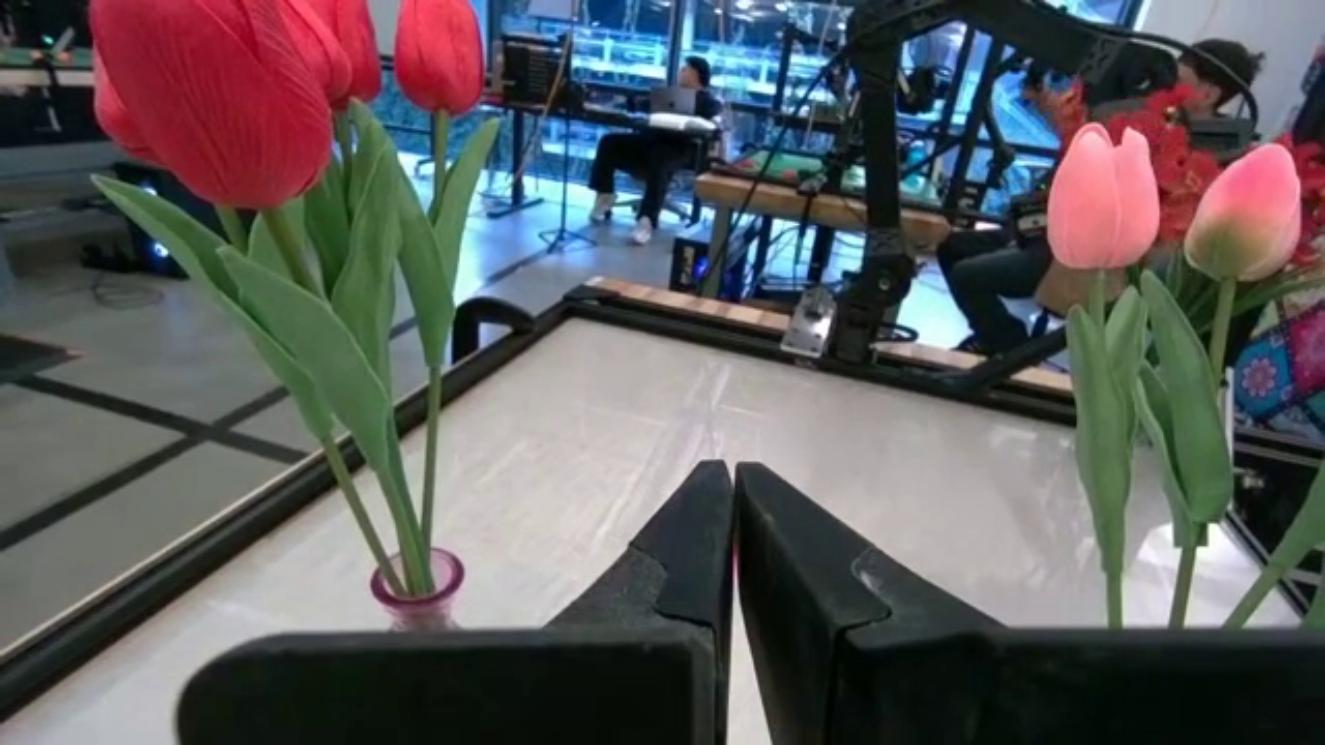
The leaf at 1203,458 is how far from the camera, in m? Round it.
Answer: 0.25 m
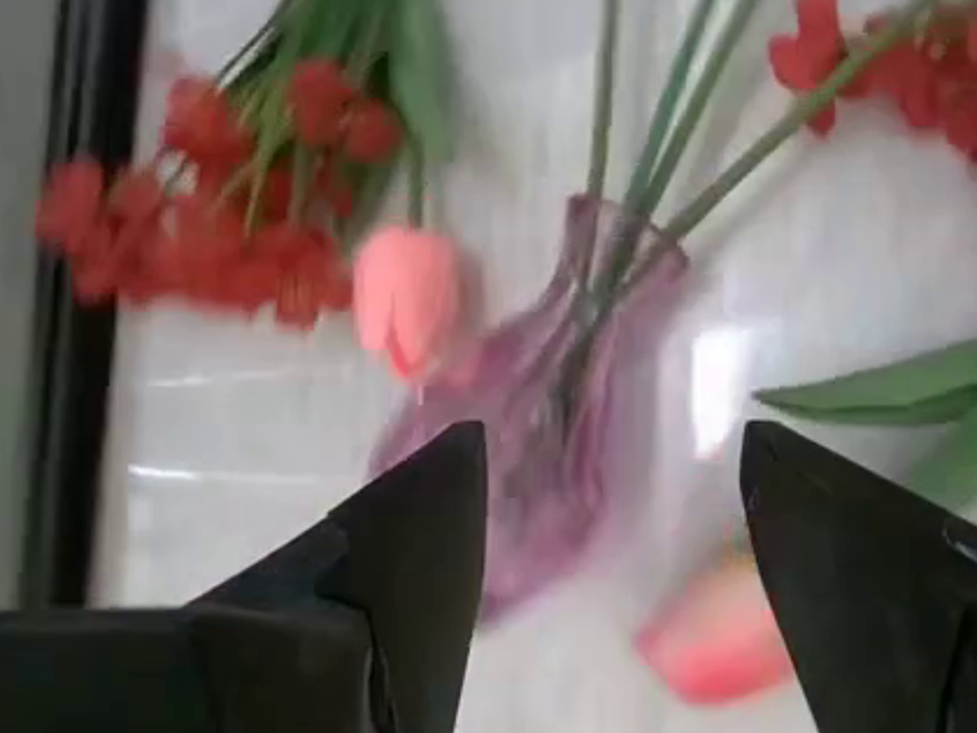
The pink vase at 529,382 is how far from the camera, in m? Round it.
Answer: 0.22 m
